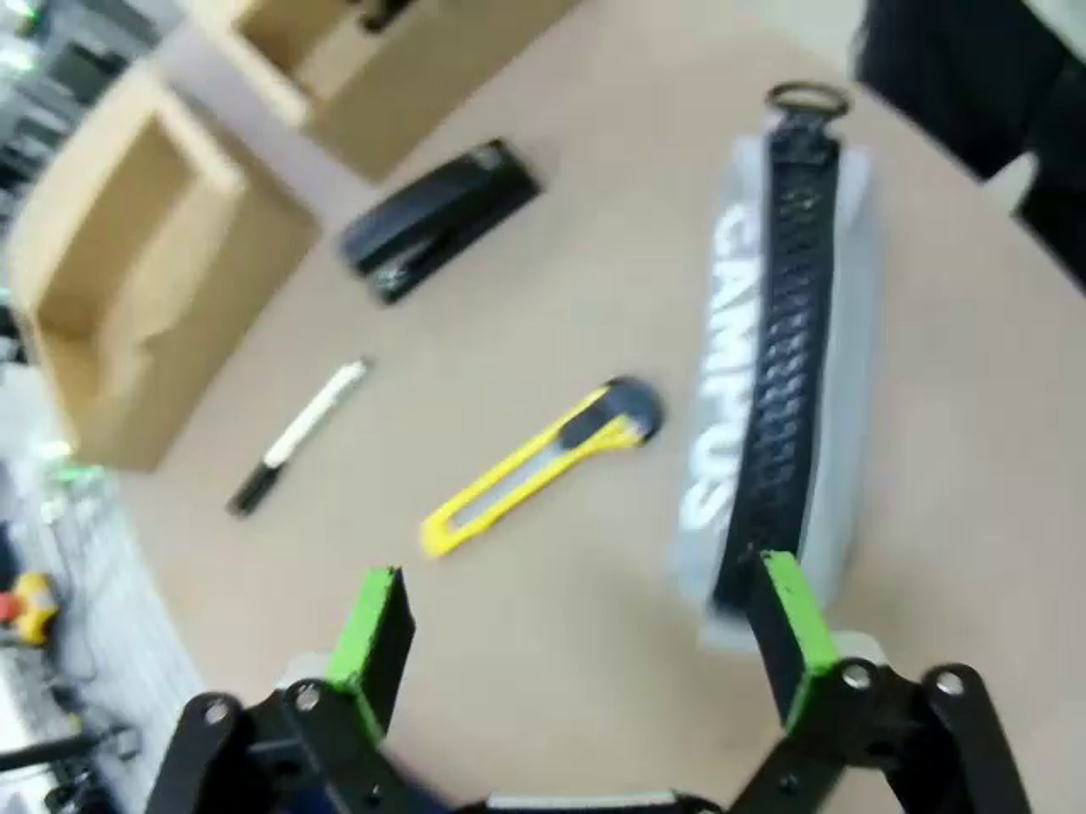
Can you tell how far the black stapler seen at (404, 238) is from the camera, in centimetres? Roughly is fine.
About 32 cm.
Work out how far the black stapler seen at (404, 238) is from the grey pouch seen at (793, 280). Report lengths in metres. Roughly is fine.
About 0.21 m.
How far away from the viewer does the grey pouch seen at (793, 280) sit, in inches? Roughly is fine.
About 8 in.
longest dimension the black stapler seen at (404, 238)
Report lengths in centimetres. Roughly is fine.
About 11 cm.
